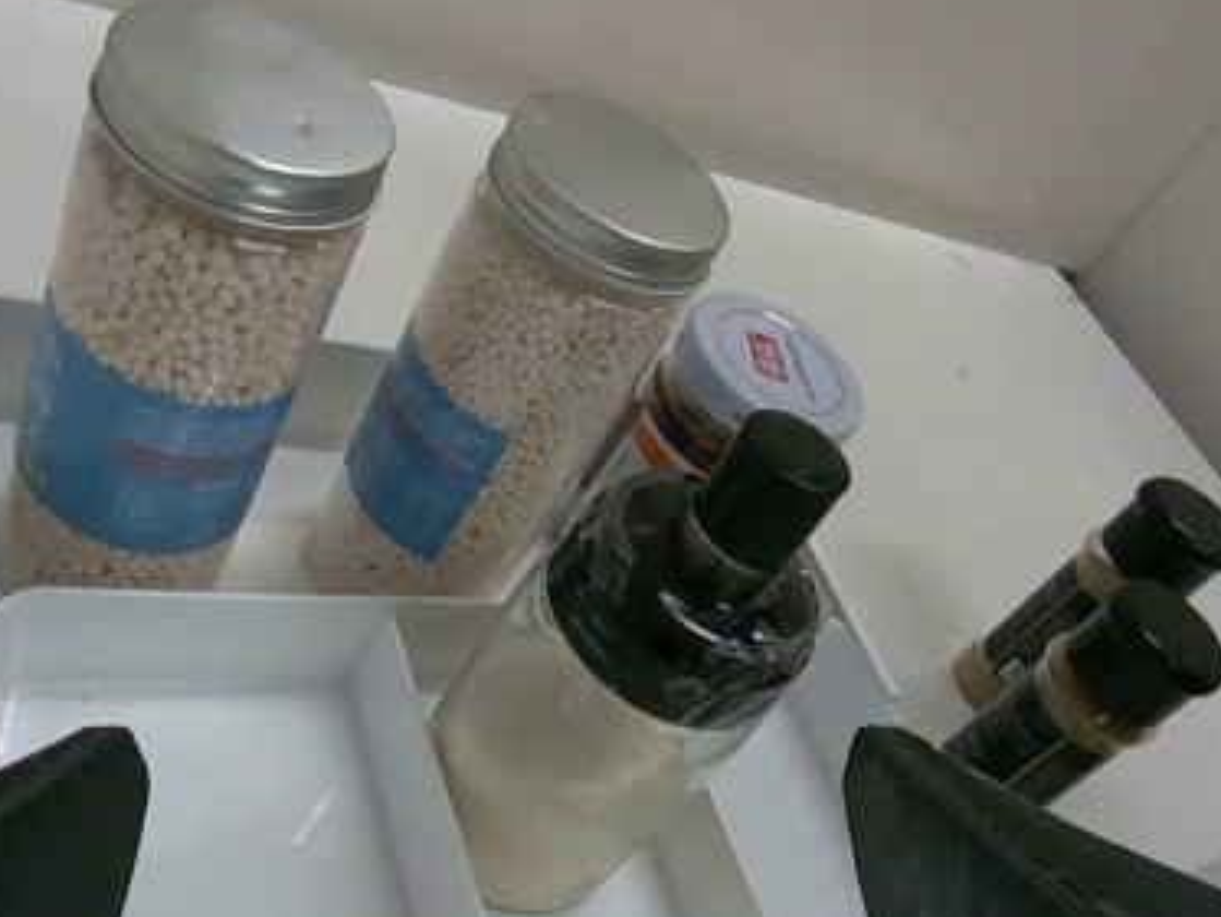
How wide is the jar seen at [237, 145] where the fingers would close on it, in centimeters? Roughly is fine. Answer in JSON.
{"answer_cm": 6}

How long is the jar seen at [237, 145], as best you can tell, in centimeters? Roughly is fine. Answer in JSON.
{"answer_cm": 13}

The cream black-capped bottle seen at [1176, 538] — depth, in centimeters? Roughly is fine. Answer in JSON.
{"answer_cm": 42}

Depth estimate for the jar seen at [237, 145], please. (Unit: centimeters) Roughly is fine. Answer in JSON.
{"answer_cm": 23}

